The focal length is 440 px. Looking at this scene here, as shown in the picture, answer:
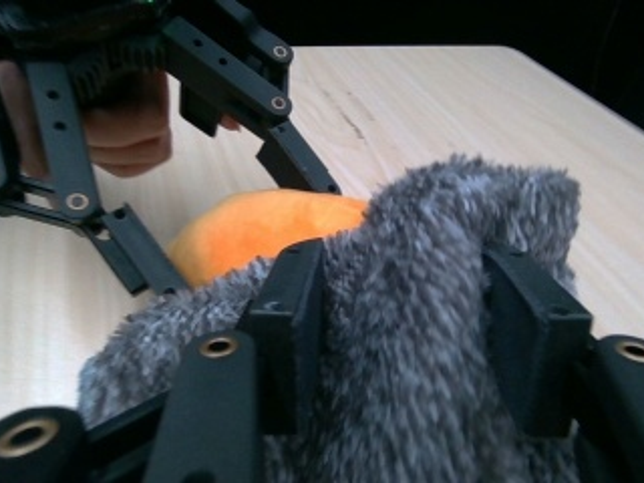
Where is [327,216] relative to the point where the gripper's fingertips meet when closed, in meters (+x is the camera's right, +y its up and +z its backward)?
(-0.016, 0.014, -0.012)

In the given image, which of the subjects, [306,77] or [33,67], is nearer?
[33,67]

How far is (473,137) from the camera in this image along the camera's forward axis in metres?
0.41

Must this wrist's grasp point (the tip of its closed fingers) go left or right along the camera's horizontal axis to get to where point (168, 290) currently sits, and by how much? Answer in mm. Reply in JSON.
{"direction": "left", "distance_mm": 61}

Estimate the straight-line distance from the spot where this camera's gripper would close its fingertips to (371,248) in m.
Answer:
0.02

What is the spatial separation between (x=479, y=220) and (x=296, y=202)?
0.06m

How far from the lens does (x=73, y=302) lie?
0.23 m

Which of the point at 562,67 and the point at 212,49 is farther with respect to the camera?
the point at 562,67

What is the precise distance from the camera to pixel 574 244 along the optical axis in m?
0.31

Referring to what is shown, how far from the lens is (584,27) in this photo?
1.23 m

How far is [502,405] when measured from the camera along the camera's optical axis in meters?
0.08

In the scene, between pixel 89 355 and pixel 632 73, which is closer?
pixel 89 355

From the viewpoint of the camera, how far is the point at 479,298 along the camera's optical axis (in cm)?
8.1

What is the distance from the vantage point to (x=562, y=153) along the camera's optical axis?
1.341 ft

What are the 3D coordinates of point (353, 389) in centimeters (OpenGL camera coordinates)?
(0.6, -2.8, -8.3)

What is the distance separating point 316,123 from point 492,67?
302 millimetres

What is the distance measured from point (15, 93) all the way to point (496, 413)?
0.17m

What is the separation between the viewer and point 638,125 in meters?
1.31

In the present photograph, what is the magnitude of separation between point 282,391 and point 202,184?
0.861 feet

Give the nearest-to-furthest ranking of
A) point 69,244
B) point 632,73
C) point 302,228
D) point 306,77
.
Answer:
point 302,228 < point 69,244 < point 306,77 < point 632,73

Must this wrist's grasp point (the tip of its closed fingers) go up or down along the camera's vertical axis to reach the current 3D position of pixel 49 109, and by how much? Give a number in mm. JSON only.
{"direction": "up", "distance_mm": 45}

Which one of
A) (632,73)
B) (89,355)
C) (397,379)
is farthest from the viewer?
(632,73)

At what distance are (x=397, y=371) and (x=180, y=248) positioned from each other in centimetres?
9.9

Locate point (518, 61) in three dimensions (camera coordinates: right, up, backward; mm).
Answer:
(271, 249, -582)

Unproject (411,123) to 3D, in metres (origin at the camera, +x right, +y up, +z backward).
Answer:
(0.086, 0.113, -0.414)

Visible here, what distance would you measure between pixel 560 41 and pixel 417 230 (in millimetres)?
1455

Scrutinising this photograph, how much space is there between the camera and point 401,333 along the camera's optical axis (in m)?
0.08
